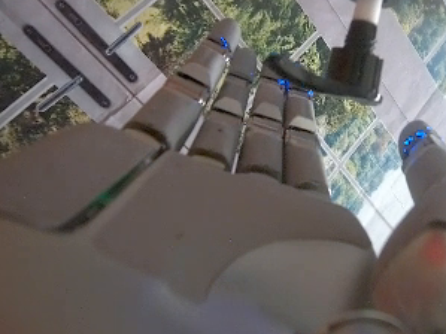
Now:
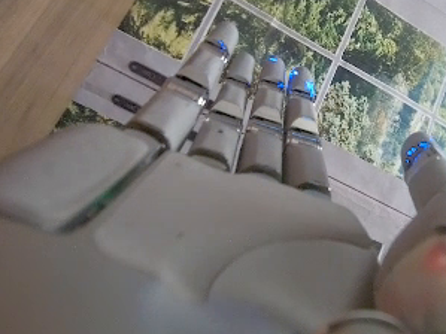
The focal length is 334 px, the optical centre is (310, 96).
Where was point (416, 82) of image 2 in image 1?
[335, 129]
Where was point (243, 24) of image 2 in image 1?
[193, 11]
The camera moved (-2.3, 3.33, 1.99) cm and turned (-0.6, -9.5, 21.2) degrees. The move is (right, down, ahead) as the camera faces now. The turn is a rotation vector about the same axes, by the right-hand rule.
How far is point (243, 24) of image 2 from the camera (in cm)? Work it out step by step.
In image 1: (193, 11)
Lens distortion: small, but non-square pixels can throw off triangulation
Estimated depth ≈ 49.4 cm
